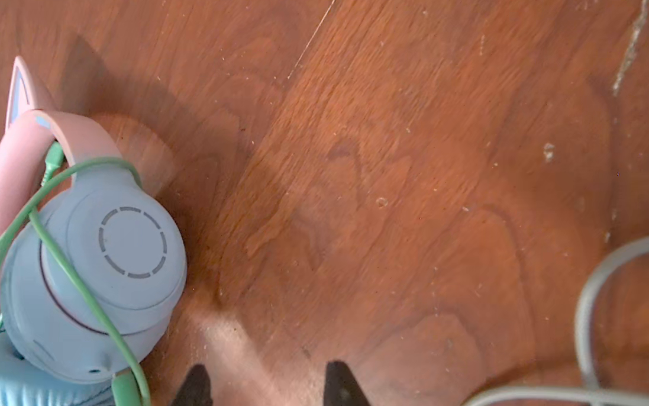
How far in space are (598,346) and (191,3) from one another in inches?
8.99

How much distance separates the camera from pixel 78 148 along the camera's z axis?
184 mm

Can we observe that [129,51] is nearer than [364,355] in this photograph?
No

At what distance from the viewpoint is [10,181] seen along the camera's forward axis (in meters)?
0.250

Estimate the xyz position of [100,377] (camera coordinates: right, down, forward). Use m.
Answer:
(-0.096, 0.069, 0.166)

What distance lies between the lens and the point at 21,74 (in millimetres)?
220

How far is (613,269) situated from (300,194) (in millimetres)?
114

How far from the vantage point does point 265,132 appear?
195mm

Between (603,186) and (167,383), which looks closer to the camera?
(603,186)

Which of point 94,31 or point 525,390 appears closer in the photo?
point 525,390

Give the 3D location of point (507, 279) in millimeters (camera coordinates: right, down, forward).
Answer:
(64, 25, 159)

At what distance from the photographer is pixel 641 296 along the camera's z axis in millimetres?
145

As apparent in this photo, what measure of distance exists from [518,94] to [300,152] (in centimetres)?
9.0

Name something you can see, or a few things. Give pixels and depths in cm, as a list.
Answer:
- loose coil [586, 322]: 14.9 cm

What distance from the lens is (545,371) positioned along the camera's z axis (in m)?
0.157

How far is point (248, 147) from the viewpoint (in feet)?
0.652

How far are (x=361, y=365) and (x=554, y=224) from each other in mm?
91

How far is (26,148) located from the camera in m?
0.239
